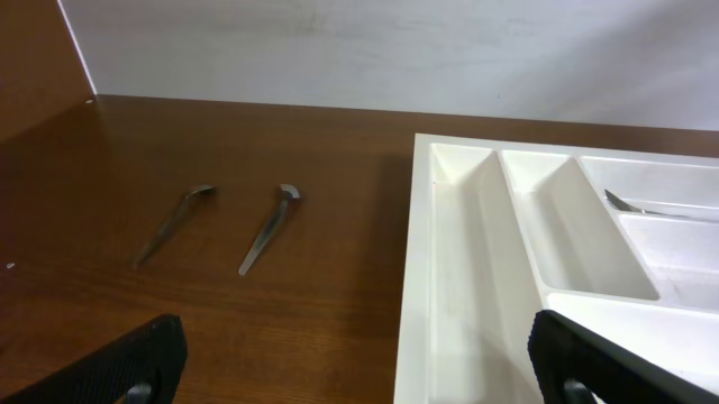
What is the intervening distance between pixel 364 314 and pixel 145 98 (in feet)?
1.941

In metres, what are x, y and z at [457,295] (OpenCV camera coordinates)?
(0.081, 0.078, 0.306)

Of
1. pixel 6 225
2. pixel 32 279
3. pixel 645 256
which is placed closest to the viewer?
pixel 32 279

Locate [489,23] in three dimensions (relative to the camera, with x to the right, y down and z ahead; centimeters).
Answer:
(18.2, -25.7, 51.6)

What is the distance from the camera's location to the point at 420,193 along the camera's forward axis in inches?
12.97

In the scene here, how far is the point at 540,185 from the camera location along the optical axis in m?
0.414

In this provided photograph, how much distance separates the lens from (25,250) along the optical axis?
33.7 centimetres

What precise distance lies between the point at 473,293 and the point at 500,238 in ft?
0.193

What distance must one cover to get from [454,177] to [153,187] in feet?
1.148

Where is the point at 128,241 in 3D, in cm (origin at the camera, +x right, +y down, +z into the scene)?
(-22.4, 3.7, 34.8)

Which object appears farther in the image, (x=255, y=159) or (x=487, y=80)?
(x=487, y=80)

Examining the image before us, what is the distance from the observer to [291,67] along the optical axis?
0.583m

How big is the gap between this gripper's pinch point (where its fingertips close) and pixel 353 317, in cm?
19.8

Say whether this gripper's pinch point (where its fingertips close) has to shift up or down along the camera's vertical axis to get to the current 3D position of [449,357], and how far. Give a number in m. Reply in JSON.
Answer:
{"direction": "down", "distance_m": 0.077}

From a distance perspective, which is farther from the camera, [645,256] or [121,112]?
[121,112]

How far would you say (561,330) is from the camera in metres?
0.082

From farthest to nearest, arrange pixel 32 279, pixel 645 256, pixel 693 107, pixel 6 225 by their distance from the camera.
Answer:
pixel 693 107, pixel 6 225, pixel 645 256, pixel 32 279

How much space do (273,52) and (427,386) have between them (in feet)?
1.762

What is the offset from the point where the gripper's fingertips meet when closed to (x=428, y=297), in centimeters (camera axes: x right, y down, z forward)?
(4.4, 2.8, 14.1)

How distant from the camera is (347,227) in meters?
0.371

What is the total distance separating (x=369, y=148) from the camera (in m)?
0.502

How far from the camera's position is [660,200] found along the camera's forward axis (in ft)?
1.312

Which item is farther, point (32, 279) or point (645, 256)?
point (645, 256)

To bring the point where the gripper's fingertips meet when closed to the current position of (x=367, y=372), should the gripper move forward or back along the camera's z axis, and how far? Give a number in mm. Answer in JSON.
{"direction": "forward", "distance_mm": 154}

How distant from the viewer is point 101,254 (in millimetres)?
335

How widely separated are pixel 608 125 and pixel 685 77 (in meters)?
0.111

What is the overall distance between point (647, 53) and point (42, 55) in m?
0.906
